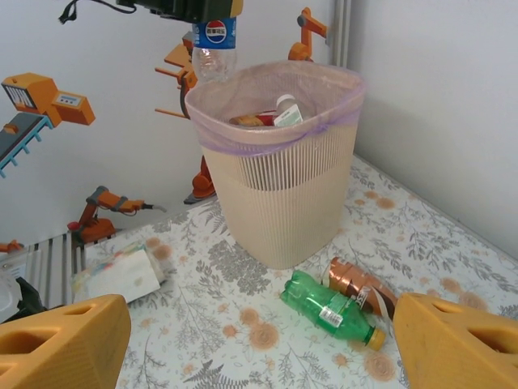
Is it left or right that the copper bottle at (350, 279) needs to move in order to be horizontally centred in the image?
left
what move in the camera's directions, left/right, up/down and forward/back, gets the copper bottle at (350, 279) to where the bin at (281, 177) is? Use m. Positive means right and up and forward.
-0.111, 0.158, -0.044
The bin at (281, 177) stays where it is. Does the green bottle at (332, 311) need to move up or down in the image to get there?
up
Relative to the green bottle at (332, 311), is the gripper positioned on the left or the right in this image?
left
